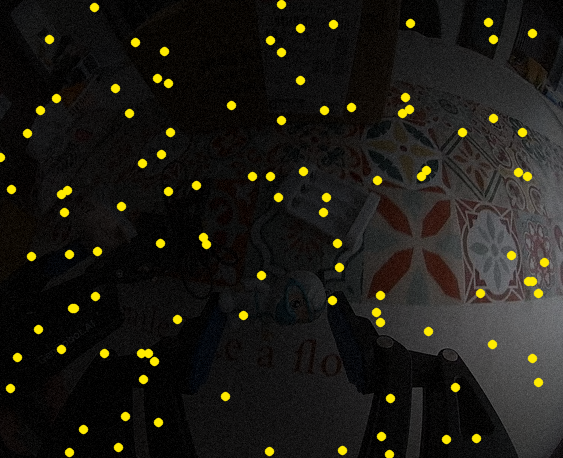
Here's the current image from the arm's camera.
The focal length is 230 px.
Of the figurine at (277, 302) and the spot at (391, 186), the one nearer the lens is the figurine at (277, 302).
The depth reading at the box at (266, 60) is 15.8 cm.
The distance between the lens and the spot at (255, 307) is 10.1 cm.
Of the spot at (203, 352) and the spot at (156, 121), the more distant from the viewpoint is the spot at (156, 121).
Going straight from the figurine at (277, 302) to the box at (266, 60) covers 18.3 cm.
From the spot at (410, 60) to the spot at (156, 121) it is 43.4 cm.
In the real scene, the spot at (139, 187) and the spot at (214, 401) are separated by 24.0 cm, point to point.
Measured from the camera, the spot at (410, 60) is 27.7 cm away.
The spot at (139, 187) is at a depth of 23.8 cm.
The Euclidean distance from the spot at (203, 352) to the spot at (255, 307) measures 3.3 cm.
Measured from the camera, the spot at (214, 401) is 14.1 cm away.
